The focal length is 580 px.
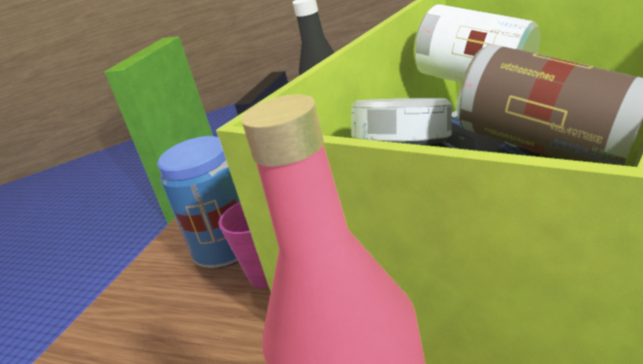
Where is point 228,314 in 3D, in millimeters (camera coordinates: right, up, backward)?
(-97, -136, -604)

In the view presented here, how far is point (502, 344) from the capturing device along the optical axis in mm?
388

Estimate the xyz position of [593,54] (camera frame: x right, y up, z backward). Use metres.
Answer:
(0.301, 0.141, -0.640)

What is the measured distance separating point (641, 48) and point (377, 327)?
515mm

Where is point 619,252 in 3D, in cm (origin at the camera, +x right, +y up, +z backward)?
(15.5, -3.7, -30.2)

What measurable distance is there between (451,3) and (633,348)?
0.489 m

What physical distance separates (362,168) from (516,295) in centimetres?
12.4

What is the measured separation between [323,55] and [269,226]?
0.363 m

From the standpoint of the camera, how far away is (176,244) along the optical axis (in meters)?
0.747

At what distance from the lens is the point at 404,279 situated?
412 mm

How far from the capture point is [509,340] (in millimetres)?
382

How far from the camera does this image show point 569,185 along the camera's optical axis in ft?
0.981

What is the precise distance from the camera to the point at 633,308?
12.39 inches

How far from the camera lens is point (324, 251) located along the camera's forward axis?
9.59 inches

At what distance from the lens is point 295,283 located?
24.9cm

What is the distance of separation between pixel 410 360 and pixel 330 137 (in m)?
0.172

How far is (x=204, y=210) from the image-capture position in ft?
2.078
